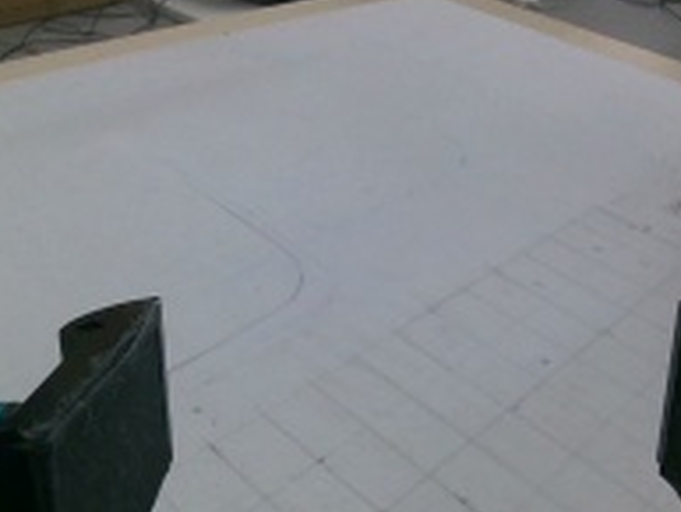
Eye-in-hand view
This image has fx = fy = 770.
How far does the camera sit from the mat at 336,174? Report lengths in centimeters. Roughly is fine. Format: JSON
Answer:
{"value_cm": 35}
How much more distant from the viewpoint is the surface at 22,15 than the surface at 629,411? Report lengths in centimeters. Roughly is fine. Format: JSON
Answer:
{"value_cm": 205}
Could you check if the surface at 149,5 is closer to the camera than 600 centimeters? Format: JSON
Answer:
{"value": true}
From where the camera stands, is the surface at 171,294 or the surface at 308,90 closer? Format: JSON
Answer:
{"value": "surface at 171,294"}
